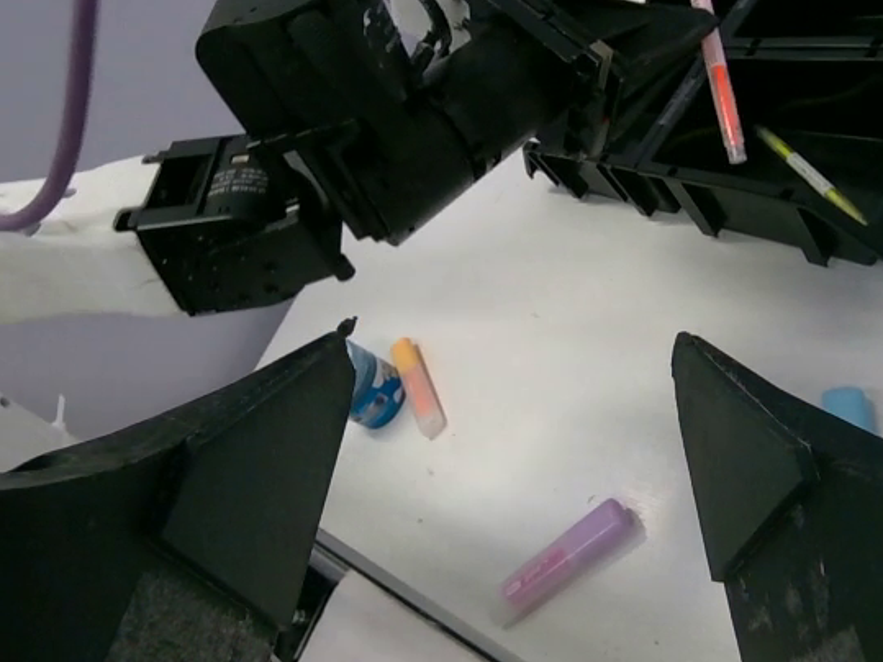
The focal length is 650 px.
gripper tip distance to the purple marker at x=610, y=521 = 30 centimetres
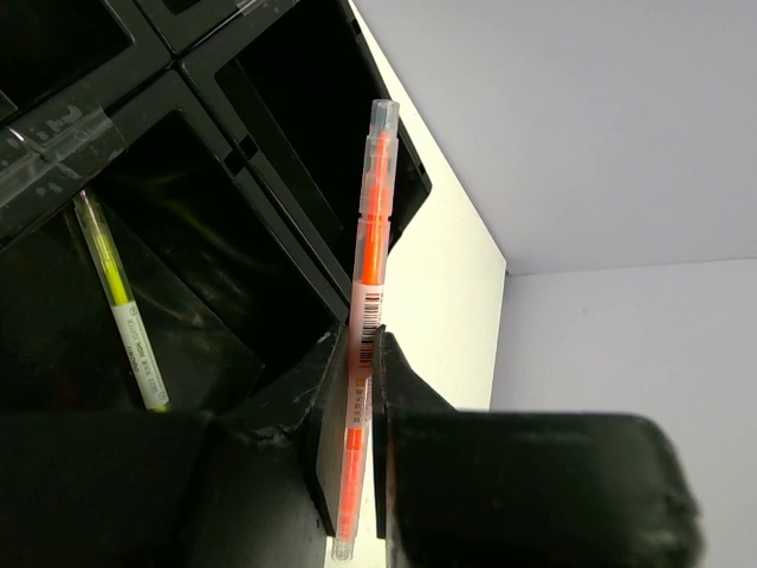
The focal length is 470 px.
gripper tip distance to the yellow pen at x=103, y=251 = 12 centimetres
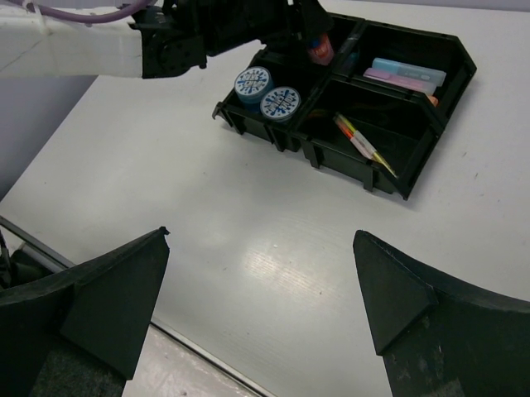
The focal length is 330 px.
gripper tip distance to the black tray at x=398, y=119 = 40 centimetres
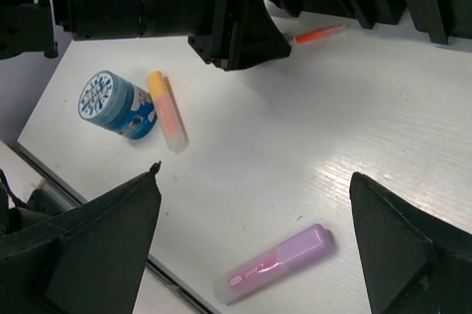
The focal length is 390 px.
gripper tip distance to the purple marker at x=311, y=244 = 18 centimetres
